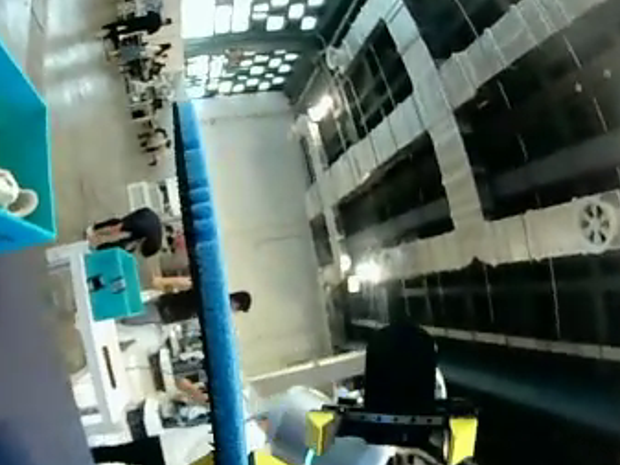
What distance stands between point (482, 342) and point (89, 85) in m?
7.399

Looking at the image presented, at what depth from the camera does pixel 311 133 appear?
31.261 feet

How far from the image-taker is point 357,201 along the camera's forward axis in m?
8.672

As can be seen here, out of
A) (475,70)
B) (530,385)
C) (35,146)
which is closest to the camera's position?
(35,146)

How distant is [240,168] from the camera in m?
8.952

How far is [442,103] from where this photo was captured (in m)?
5.986

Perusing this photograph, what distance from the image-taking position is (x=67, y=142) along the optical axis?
3713 mm

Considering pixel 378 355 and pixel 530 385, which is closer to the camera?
pixel 378 355

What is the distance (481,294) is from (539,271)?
3.984 feet

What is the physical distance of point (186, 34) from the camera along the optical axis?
26.628ft

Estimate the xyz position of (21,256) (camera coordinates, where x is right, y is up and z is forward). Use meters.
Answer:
(-0.631, -0.028, 0.689)

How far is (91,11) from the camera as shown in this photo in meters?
5.346

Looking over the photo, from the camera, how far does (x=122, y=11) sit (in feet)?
22.487

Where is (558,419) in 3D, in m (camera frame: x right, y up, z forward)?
(3.684, -2.359, 4.235)

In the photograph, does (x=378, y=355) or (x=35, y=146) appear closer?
(x=378, y=355)

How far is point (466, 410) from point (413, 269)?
6.968 metres

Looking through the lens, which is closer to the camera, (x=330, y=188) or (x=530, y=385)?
(x=530, y=385)

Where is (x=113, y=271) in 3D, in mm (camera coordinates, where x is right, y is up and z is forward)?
(-777, -136, 1400)

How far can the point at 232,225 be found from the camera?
8597 millimetres

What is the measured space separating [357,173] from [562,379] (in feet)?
18.302

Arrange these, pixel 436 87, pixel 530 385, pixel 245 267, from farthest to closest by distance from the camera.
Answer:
pixel 245 267 → pixel 436 87 → pixel 530 385

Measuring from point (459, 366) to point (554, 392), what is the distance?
6.661 ft

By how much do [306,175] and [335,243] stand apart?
1.790 m
